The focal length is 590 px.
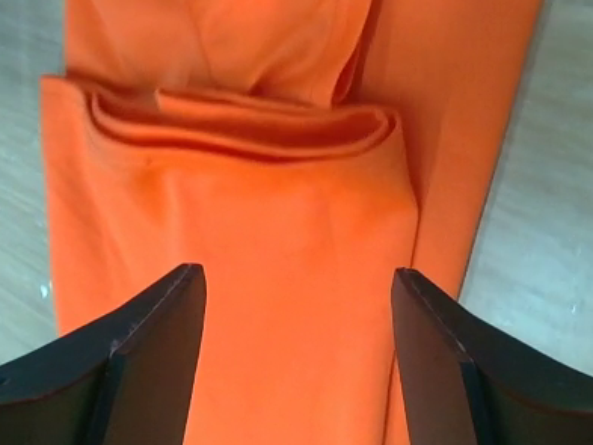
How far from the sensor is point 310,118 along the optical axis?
0.206 m

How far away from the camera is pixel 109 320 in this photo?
10.2 centimetres

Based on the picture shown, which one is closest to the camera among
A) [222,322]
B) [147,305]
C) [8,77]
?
[147,305]

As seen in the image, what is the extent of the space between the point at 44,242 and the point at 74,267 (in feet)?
0.158

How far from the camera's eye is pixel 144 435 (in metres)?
0.095

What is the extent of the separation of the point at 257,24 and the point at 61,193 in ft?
0.472

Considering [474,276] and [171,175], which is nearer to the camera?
[474,276]

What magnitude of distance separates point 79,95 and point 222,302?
0.375ft

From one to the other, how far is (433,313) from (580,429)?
5.8 cm

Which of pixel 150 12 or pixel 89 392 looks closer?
pixel 89 392

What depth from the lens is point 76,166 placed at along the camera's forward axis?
0.945 feet

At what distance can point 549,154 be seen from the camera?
0.190 meters

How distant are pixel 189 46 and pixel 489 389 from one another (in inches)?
7.87

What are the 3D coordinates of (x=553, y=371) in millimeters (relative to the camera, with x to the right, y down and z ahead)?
(35, 20, 79)

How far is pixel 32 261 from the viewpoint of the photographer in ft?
1.189

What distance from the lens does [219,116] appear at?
22.2cm

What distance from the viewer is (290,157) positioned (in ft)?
0.708

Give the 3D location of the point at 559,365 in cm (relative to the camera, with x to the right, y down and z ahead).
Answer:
(3.7, 2.0, 8.2)

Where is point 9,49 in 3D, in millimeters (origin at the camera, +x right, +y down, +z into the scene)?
(-156, -94, 318)

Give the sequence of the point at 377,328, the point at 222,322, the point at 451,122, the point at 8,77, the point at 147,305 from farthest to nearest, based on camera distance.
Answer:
the point at 8,77 → the point at 222,322 → the point at 377,328 → the point at 451,122 → the point at 147,305

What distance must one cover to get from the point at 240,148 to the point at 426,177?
6.9 cm

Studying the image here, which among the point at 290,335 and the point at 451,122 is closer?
the point at 451,122

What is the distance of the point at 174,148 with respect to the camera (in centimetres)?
23.5
